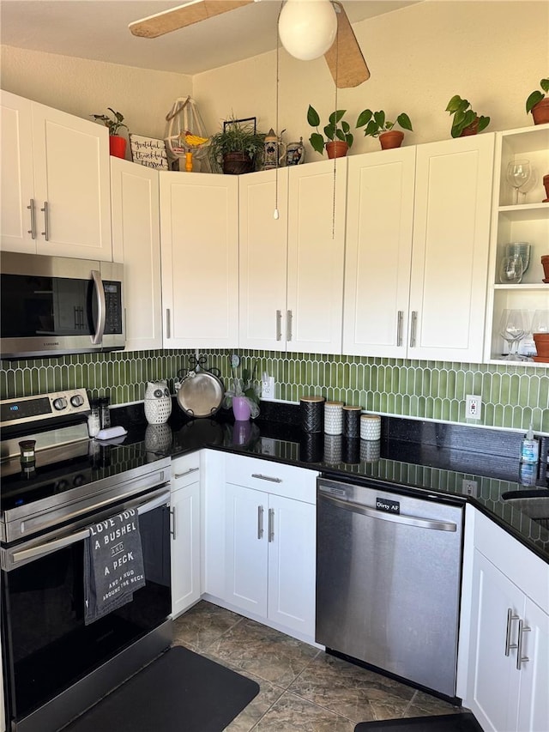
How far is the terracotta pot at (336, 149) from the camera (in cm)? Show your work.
Edges: (325, 147), (349, 147)
Actual size ≈ 11.5 cm
Size in the image = 349 - 325 = 24 px
Focal length ≈ 510 px
Distance = focal length · actual size / size in the image = 510 · 11.5 / 24 = 244.4 cm
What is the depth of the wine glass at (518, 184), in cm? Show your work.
Edges: (517, 159), (517, 204)
Actual size ≈ 18.7 cm
Size in the image = 204 - 159 = 45 px
Distance = focal length · actual size / size in the image = 510 · 18.7 / 45 = 211.9 cm
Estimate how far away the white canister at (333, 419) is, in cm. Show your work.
Edges: (333, 401), (333, 436)
Actual size ≈ 18.3 cm
Size in the image = 436 - 401 = 35 px
Distance = focal length · actual size / size in the image = 510 · 18.3 / 35 = 266.7 cm
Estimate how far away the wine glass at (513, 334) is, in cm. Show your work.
Edges: (513, 309), (513, 359)
Actual size ≈ 22.6 cm
Size in the image = 359 - 309 = 50 px
Distance = focal length · actual size / size in the image = 510 · 22.6 / 50 = 230.5 cm
